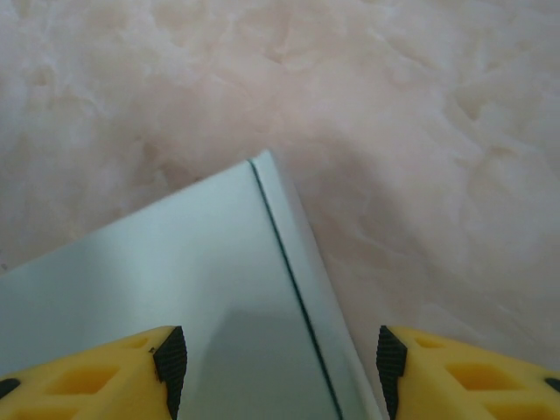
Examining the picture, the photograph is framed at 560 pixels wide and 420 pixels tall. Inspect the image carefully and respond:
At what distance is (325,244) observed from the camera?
13.8 centimetres

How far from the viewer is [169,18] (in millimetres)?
183

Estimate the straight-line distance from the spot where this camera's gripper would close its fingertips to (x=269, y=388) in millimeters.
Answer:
15

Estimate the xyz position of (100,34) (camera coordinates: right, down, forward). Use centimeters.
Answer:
(-10.3, -10.2, 19.5)

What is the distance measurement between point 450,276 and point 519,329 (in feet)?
0.088

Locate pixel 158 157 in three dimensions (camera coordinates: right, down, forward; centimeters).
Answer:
(-5.9, -2.7, 16.8)

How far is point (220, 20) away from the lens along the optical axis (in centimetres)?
17.3

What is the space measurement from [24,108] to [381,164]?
206 millimetres

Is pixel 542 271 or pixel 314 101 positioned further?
pixel 314 101

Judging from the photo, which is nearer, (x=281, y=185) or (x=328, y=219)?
(x=281, y=185)

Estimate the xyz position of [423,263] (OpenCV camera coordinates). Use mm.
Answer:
(53, 19, 127)

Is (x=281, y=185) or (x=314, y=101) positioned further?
(x=314, y=101)

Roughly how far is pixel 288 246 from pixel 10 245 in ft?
0.560

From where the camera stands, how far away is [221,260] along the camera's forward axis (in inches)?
4.12

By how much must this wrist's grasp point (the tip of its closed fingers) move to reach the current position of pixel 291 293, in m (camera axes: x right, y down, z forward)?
(0.003, -0.013, 0.005)

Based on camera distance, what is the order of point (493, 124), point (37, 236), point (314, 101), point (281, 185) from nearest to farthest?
point (281, 185) < point (493, 124) < point (314, 101) < point (37, 236)

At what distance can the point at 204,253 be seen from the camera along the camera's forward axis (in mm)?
106

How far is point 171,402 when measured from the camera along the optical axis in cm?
8.5

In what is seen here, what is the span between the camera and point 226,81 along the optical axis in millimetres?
165

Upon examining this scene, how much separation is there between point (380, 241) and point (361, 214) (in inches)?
0.49

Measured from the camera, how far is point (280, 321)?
9.8 centimetres

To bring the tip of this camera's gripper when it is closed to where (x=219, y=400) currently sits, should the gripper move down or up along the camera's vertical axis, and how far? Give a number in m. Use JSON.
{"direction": "down", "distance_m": 0.020}

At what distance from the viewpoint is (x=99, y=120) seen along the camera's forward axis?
0.183 m

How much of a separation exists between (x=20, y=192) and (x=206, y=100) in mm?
119

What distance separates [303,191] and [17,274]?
113mm

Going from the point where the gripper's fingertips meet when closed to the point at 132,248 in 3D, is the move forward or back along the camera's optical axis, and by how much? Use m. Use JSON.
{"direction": "forward", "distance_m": 0.020}

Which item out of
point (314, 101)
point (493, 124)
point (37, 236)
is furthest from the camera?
point (37, 236)
